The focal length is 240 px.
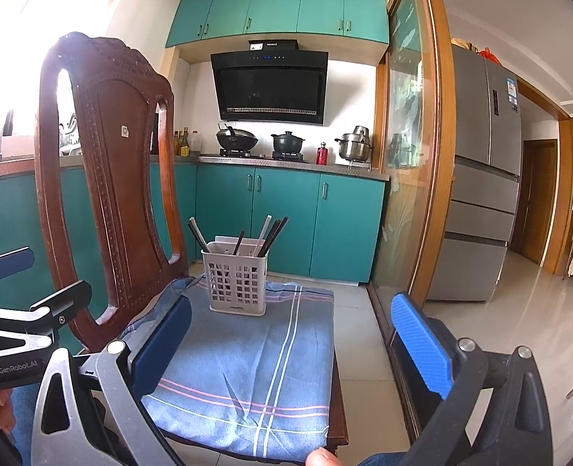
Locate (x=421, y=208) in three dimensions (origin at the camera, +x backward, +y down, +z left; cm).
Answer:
(-90.7, -10.2, -57.2)

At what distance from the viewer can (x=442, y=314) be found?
1.285m

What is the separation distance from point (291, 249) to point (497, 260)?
1.522 metres

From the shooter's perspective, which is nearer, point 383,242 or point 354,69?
point 383,242

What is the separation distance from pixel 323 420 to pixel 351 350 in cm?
84.6

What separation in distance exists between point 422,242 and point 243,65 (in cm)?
169.2

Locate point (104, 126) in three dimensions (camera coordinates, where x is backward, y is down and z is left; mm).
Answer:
(-307, -187, 328)

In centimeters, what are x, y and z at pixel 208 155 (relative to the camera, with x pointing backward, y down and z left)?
(-194.2, -66.6, 68.1)

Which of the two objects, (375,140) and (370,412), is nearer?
(370,412)

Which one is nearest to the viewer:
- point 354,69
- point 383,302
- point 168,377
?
point 168,377

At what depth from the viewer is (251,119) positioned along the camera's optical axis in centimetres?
189.8

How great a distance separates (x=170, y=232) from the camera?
0.584 meters

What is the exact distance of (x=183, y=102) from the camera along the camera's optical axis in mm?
1928

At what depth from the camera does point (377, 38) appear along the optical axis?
122.2 cm

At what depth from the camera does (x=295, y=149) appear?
167.2 cm

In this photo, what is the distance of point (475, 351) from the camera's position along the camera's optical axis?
60 millimetres

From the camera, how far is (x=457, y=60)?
0.961 metres

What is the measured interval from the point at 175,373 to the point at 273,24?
6.586ft

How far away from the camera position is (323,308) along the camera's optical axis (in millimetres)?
540

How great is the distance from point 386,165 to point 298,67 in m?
0.967

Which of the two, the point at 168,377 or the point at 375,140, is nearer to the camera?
the point at 168,377

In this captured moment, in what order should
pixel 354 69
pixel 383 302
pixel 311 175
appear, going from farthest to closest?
pixel 354 69 > pixel 311 175 > pixel 383 302

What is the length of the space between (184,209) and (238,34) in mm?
1374
